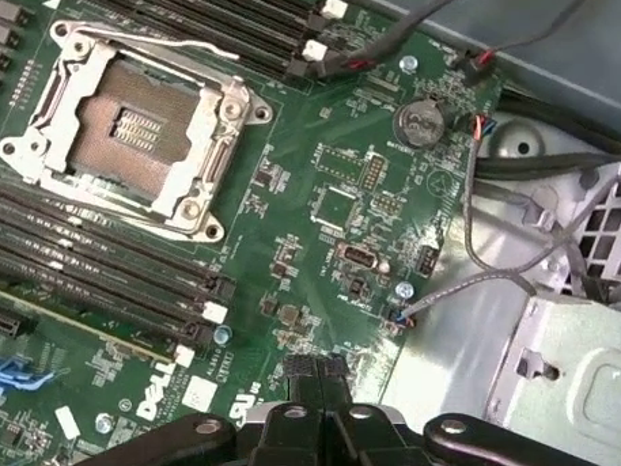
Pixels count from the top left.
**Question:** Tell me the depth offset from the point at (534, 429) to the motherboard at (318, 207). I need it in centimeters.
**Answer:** By about 7.5 centimeters.

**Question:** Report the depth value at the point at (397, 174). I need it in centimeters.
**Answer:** Its depth is about 24.1 centimeters.

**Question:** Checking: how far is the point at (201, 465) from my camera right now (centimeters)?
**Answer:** Maybe 9.5 centimeters.

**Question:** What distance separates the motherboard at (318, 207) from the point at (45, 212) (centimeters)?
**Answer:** About 11.8 centimeters, straight-line.

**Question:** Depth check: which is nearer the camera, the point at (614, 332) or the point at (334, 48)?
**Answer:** the point at (614, 332)

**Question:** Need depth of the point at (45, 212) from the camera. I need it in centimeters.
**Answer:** It's about 22.4 centimeters away.

